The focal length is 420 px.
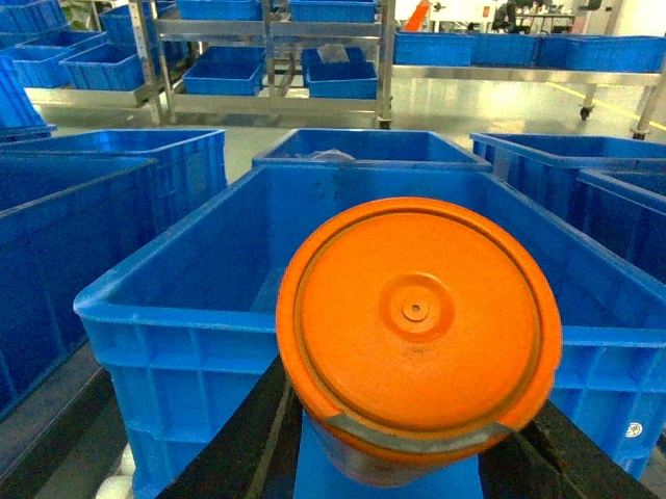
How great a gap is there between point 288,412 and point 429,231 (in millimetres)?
38

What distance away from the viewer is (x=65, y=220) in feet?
1.368

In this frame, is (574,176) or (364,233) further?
(574,176)

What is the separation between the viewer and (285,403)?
0.221 feet

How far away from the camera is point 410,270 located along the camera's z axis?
6.6 centimetres

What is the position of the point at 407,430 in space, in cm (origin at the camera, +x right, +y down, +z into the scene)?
(1.0, 2.5, 6.0)

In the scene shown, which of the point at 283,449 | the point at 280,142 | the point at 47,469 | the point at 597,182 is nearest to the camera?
the point at 283,449

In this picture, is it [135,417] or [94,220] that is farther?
[94,220]

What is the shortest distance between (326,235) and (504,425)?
3.9 centimetres

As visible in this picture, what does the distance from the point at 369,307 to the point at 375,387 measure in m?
0.012

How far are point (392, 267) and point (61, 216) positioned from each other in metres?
0.452

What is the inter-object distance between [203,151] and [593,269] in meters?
0.789

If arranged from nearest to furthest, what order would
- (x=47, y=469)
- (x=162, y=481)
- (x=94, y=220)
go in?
(x=162, y=481), (x=47, y=469), (x=94, y=220)

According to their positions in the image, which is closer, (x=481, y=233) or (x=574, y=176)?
(x=481, y=233)

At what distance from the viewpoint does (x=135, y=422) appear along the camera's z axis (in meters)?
0.230

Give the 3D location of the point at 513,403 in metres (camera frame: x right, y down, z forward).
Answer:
(0.025, 0.022, 0.061)

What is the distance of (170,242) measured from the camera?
11.36 inches

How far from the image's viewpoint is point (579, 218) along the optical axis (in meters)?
0.613

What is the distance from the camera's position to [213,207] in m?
0.374

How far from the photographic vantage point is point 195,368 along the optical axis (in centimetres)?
20.1

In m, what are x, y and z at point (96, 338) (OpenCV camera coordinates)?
(-0.121, 0.040, 0.205)

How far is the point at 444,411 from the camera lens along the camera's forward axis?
0.060 meters

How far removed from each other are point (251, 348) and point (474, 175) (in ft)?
1.561
